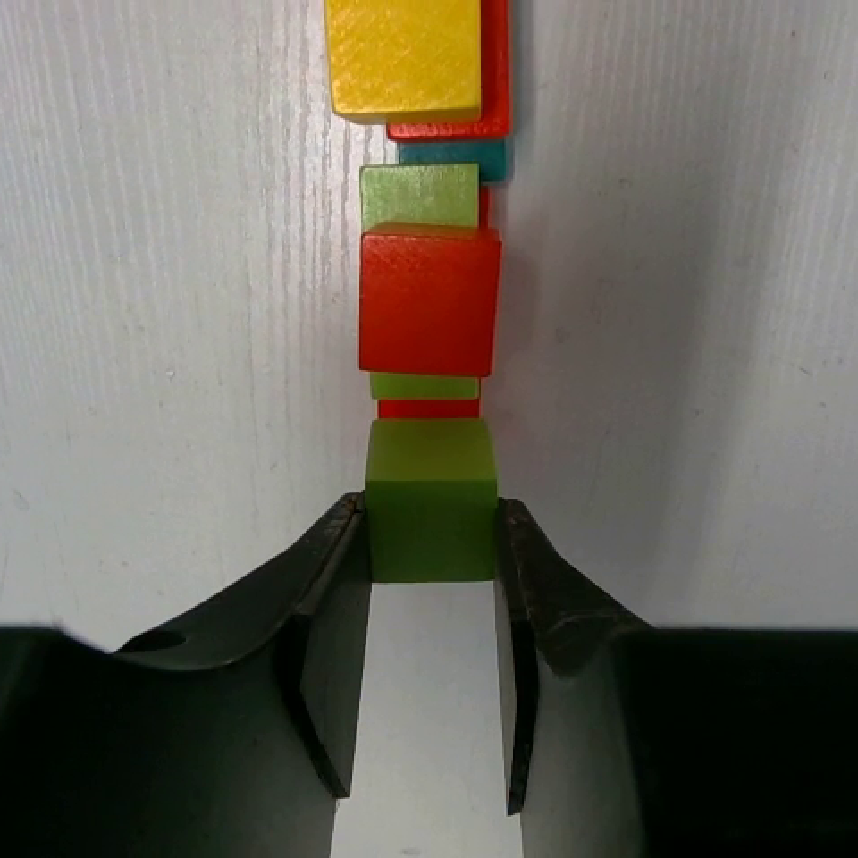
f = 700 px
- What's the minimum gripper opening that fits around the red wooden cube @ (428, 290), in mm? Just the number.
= 24
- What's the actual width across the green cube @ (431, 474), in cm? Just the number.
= 2.5
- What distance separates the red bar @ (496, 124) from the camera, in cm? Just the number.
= 13.7
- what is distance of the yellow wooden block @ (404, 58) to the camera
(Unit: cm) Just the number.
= 11.1
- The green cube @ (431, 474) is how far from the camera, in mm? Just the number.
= 135
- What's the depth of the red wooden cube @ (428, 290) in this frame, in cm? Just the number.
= 12.4
